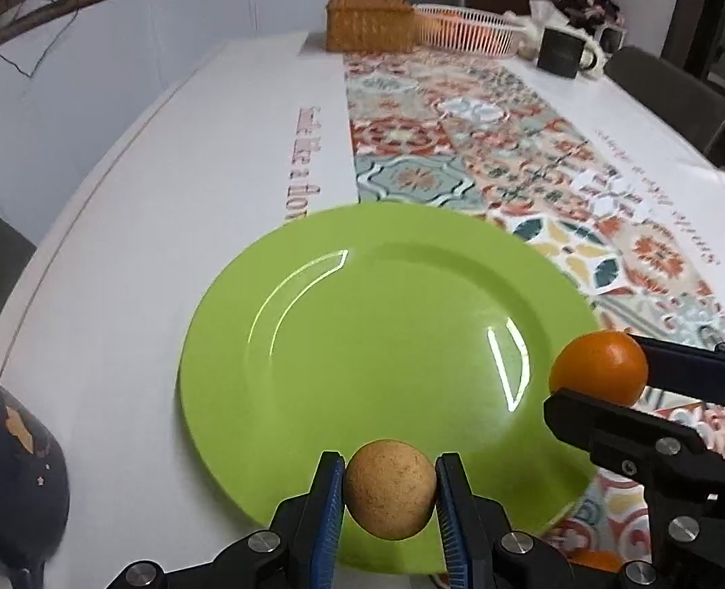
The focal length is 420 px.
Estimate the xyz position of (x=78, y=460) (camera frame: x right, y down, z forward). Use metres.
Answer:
(-0.153, 0.079, 0.169)

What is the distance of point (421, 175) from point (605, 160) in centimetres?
24.4

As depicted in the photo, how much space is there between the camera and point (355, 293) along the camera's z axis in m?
0.24

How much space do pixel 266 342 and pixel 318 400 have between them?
4.3 centimetres

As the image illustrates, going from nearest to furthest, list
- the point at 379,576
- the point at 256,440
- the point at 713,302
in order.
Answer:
the point at 379,576, the point at 256,440, the point at 713,302

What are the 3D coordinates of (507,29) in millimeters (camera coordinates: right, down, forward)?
(267, -536, 663)

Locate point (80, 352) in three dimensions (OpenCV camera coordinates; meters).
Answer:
(-0.179, 0.029, 0.217)

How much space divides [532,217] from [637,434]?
0.804ft

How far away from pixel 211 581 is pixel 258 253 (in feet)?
0.65

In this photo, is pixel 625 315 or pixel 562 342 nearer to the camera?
pixel 562 342

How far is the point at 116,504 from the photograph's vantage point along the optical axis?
15.5 cm

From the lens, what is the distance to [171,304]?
9.54 inches

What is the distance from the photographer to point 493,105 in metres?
0.49

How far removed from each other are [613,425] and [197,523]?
16.8 centimetres

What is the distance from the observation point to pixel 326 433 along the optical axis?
7.02 inches

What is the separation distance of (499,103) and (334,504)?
0.55 m

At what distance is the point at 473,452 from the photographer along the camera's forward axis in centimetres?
17.1

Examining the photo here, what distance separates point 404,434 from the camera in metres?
0.18

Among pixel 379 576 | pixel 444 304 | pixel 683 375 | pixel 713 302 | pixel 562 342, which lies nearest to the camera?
pixel 683 375

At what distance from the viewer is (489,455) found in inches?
6.63

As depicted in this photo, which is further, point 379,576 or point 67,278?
point 67,278

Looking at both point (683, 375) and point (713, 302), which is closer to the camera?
point (683, 375)

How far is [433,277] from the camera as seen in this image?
0.25 meters
